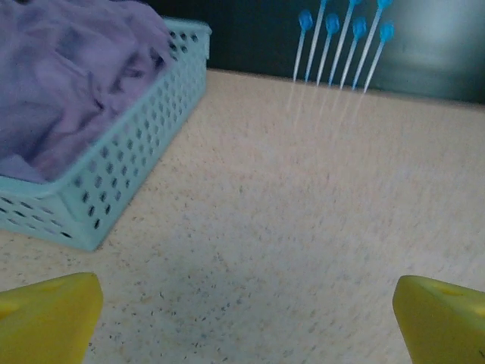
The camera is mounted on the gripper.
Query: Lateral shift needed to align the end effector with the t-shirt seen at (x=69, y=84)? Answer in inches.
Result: 6.4in to the left.
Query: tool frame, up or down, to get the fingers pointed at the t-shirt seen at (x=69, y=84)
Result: Go up.
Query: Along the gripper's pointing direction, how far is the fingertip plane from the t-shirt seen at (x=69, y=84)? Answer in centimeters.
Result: Estimated 20.8cm.
